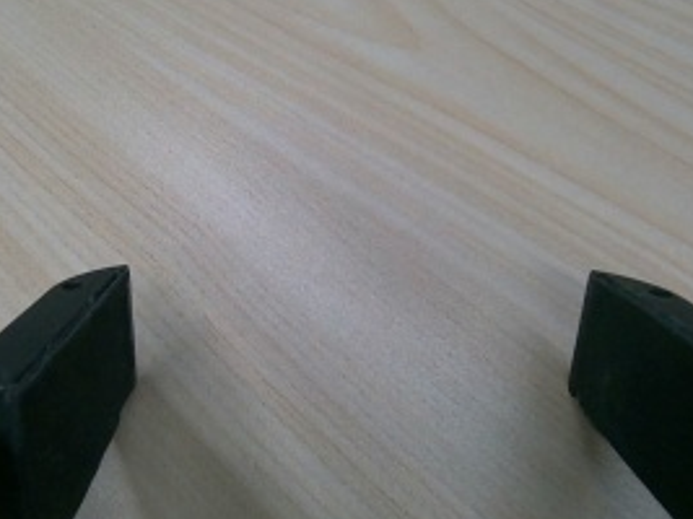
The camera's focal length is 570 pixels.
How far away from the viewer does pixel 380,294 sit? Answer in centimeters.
Roughly 11.4cm.

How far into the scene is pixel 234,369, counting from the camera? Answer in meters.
Roughly 0.105m.

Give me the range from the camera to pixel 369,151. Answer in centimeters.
Roughly 13.1cm.

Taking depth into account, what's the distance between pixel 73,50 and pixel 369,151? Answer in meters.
Roughly 0.082m.

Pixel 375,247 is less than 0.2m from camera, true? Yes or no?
Yes.

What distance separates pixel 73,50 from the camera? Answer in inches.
Roughly 5.5in.

